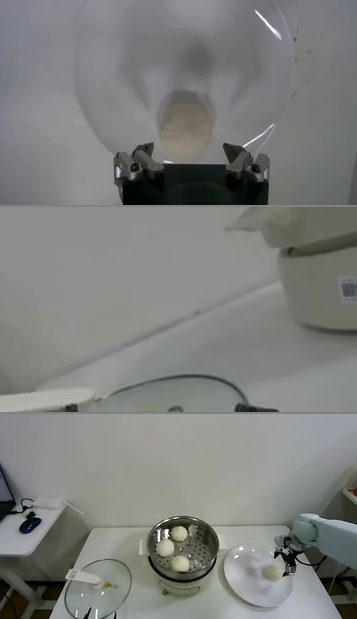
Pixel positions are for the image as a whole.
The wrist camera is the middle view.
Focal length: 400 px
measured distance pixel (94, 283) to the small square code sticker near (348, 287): 47.1 cm
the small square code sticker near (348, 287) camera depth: 36.2 cm
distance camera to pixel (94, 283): 72.0 cm
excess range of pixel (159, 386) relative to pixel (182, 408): 11.1 cm
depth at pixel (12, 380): 73.8 cm
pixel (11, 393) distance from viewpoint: 74.1 cm
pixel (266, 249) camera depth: 73.3 cm
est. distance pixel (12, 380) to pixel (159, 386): 40.6 cm
